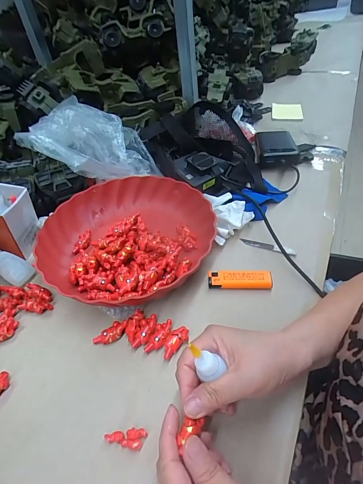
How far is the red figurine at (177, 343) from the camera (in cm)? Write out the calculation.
Opposite edges: (163, 354), (189, 331)
True size ≈ 3.8 cm
Size in the image = sqrt((189 - 163)^2 + (354 - 331)^2) = 35 px
Focal length ≈ 290 px
Distance from the camera = focal length * true size / size in the image = 290 * 3.8 / 35 = 31.5 cm
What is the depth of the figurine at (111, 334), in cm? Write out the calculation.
Opposite edges: (95, 344), (127, 320)
True size ≈ 4.7 cm
Size in the image = sqrt((127 - 95)^2 + (344 - 320)^2) = 40 px
Distance from the camera = focal length * true size / size in the image = 290 * 4.7 / 40 = 34.1 cm
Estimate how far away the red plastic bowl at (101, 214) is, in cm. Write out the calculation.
Opposite edges: (36, 241), (213, 241)
True size ≈ 25.8 cm
Size in the image = 213 - 36 = 177 px
Distance from the camera = focal length * true size / size in the image = 290 * 25.8 / 177 = 42.3 cm
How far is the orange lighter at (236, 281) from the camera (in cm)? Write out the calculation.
Opposite edges: (208, 279), (272, 280)
True size ≈ 8.4 cm
Size in the image = sqrt((272 - 208)^2 + (280 - 279)^2) = 64 px
Distance from the camera = focal length * true size / size in the image = 290 * 8.4 / 64 = 38.1 cm
